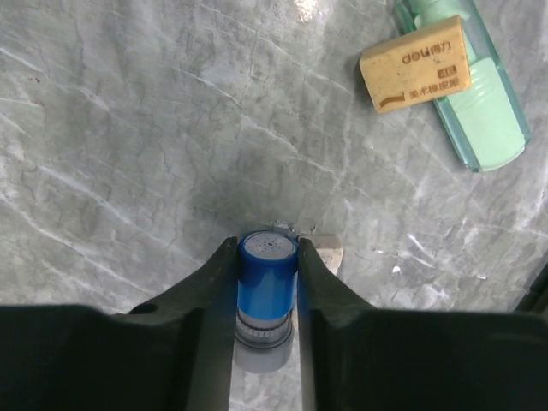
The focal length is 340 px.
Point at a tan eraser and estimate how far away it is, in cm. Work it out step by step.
Location: (419, 68)
Opposite edges: (407, 34), (429, 101)
Apparent size = √((429 − 407)² + (101 − 34)²) = 71 px
True size ≈ 2.3 cm
Distance = focal length × true size ÷ apparent size = 340 × 2.3 ÷ 71 = 11.0 cm
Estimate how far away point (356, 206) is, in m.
0.160
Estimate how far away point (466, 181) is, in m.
0.161
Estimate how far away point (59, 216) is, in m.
0.143
